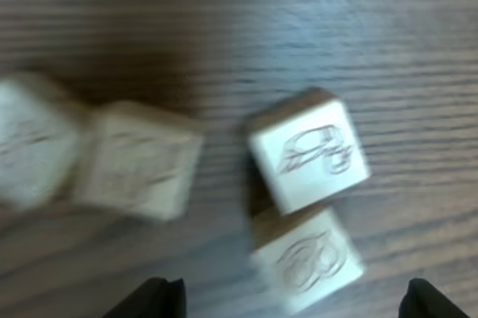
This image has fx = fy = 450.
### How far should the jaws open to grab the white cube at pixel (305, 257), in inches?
Around 1.2in

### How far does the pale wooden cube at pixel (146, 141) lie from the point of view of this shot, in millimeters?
Around 137mm

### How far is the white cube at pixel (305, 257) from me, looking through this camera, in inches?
Around 5.9in

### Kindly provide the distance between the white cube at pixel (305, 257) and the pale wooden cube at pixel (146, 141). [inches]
Around 2.5in

